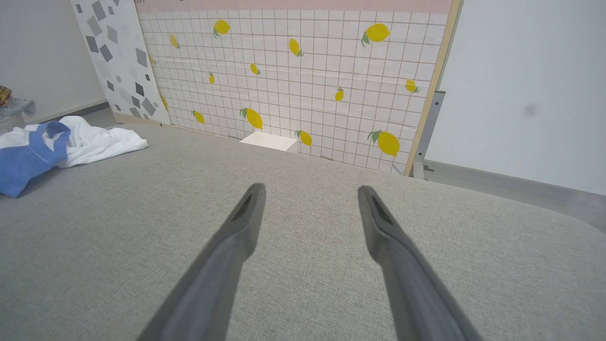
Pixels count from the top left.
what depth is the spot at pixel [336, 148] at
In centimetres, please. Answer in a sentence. Seen from the camera, the spot at pixel [336, 148] lies at a depth of 97.7 centimetres.
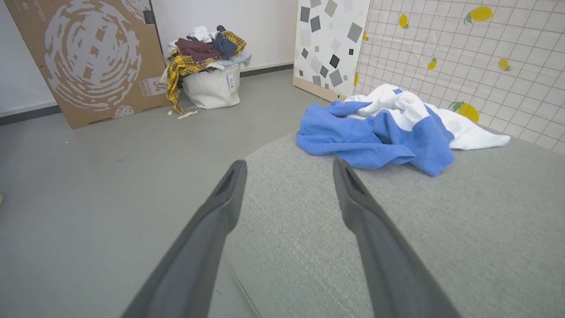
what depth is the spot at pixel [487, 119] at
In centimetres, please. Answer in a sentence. Seen from the camera, the spot at pixel [487, 119] lies at a depth of 82.0 centimetres.
